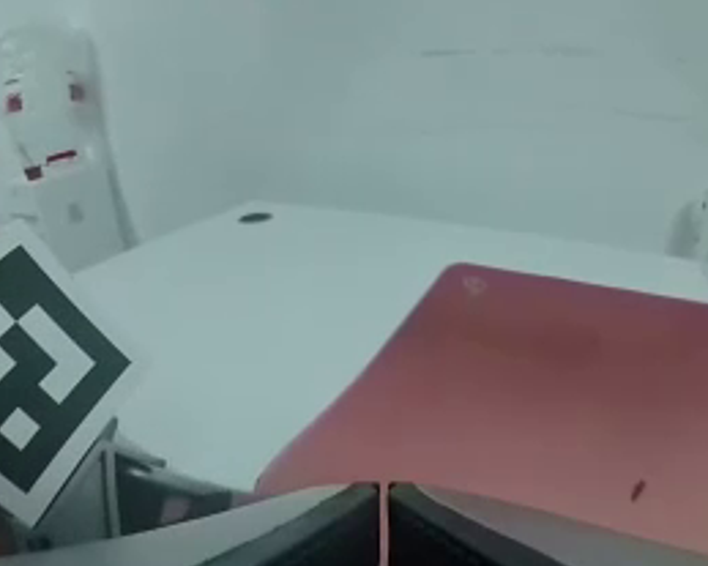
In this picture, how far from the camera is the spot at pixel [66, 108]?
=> That's 1085mm.
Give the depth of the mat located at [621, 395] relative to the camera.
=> 290mm.
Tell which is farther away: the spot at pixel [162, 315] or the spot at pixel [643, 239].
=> The spot at pixel [643, 239] is deeper.
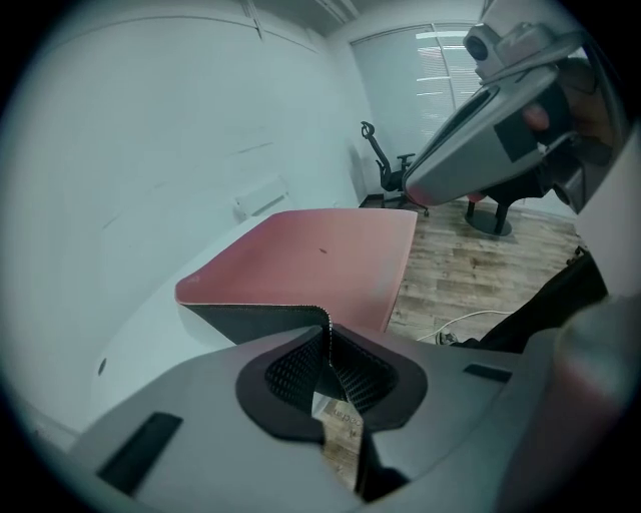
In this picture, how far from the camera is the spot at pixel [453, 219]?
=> That's 1311mm.
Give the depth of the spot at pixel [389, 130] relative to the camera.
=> 1524mm.
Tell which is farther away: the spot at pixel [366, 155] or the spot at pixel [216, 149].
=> The spot at pixel [366, 155] is deeper.
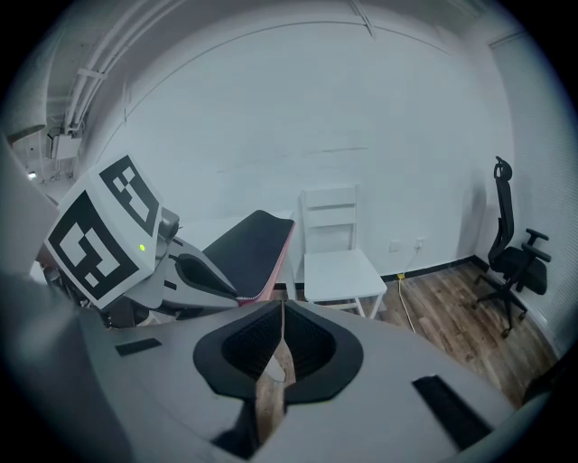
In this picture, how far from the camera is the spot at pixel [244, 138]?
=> That's 723mm.
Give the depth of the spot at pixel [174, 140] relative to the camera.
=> 739mm.
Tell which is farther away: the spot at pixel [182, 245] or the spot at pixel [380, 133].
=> The spot at pixel [380, 133] is deeper.
